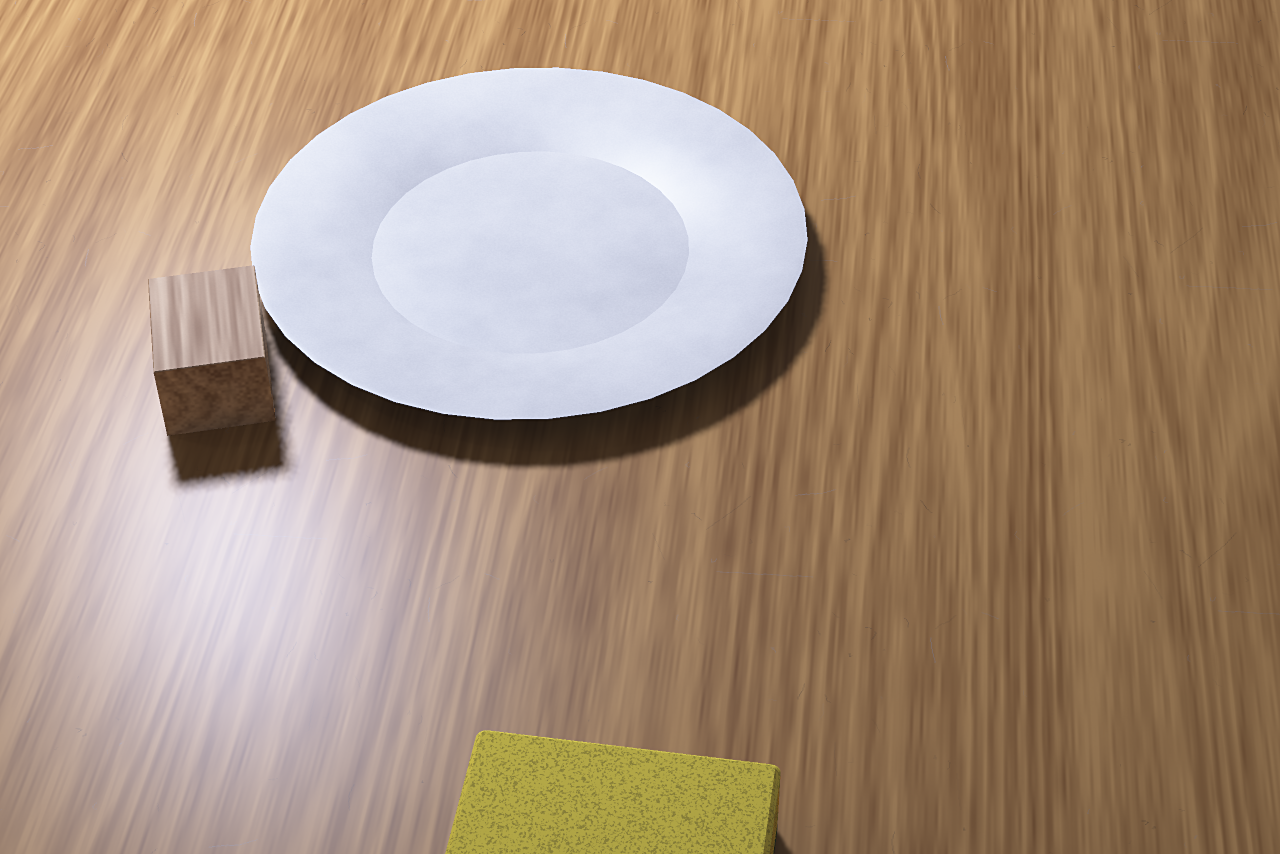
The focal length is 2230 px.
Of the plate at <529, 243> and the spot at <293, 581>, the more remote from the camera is the plate at <529, 243>.
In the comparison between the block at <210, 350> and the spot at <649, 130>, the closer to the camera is the block at <210, 350>.
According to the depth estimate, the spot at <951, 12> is 115.9 cm from the camera.
